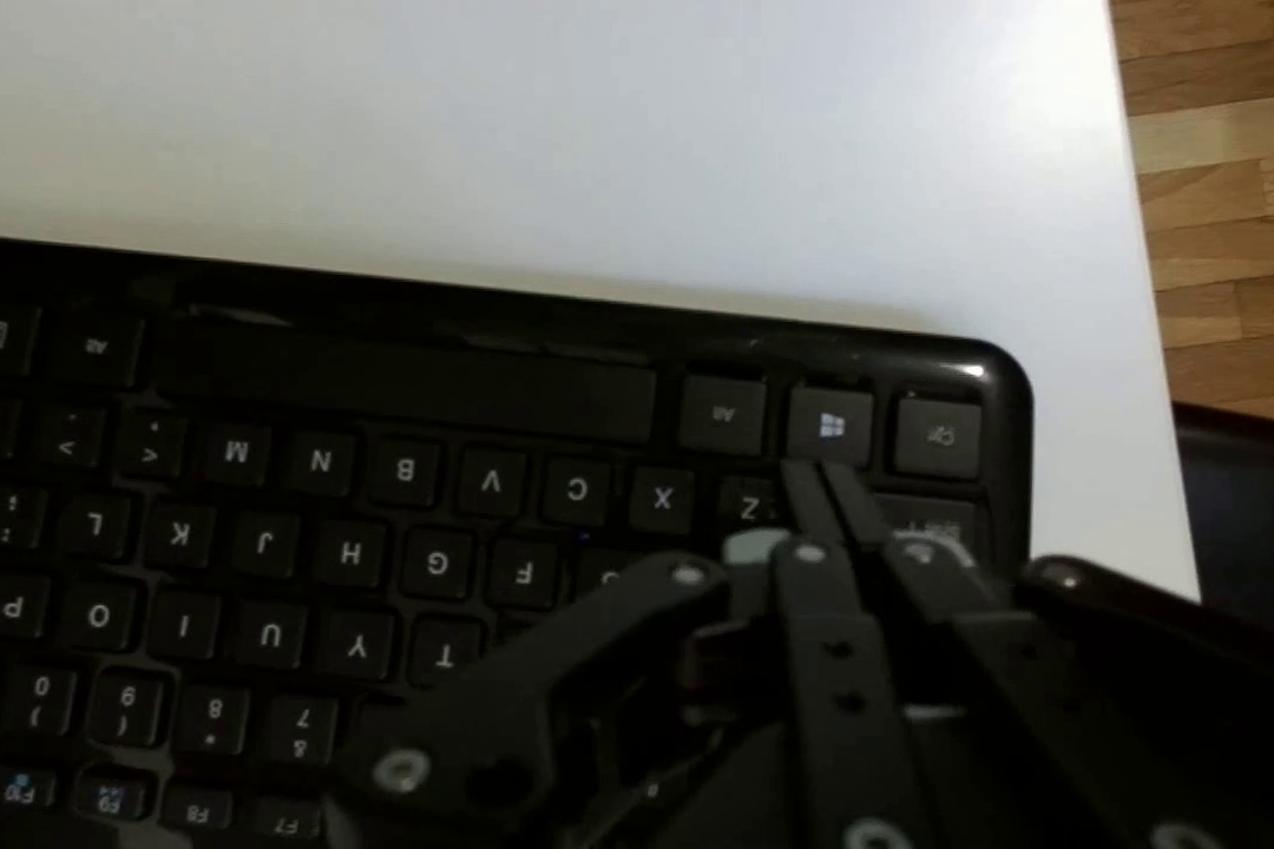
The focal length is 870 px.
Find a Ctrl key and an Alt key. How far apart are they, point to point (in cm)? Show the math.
Ctrl key: at (937, 436), depth ≈ 18.8 cm
Alt key: at (721, 414), depth ≈ 19.0 cm
Offset across the image ≈ 4.7 cm
Depth offset = 19.0 - 18.8 = 0.2 cm
Distance = √(offset across the image² + depth offset²) = √(4.7² + 0.2²) = 4.7 cm
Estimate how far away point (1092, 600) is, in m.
0.115
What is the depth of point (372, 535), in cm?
18.8
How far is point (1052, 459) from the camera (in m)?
0.204
